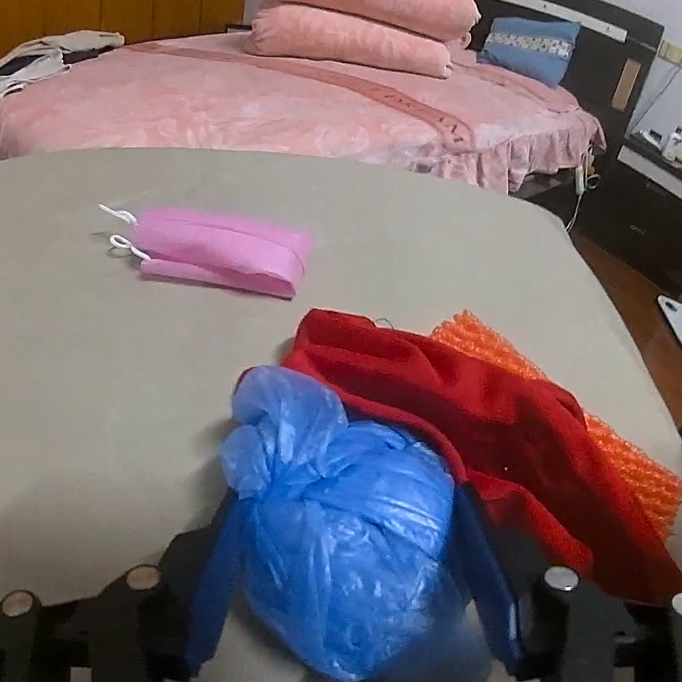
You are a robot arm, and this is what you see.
the blue plastic bag seen at (343,506) grasp width (inches): 2
distance from camera to the blue plastic bag seen at (343,506) (inches): 4
